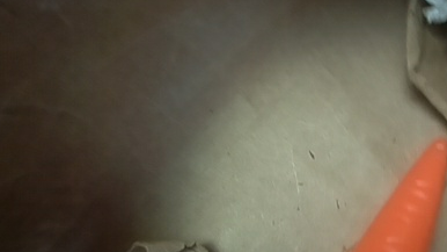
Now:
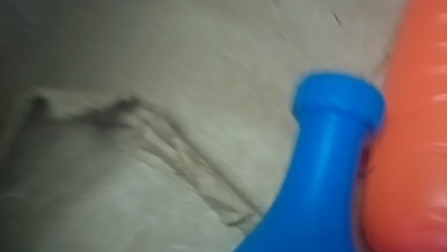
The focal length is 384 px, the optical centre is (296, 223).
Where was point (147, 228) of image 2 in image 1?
out of view
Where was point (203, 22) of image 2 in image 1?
[250, 190]
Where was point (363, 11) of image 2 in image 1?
[357, 203]
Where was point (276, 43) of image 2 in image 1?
[293, 214]
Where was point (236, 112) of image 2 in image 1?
out of view
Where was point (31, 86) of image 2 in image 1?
[138, 208]
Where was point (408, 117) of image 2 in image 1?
out of view
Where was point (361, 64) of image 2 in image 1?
[345, 240]
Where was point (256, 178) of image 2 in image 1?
out of view
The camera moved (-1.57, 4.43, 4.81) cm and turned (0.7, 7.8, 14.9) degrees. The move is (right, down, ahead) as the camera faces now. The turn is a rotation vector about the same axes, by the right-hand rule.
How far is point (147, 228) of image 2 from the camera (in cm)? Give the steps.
Match in image 1: out of view, so can't triangulate
Depth by eye: about 8.2 cm
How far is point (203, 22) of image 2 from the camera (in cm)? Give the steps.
Match in image 1: (250, 190)
Lens distortion: too large to triangulate
Depth by eye: about 8.9 cm
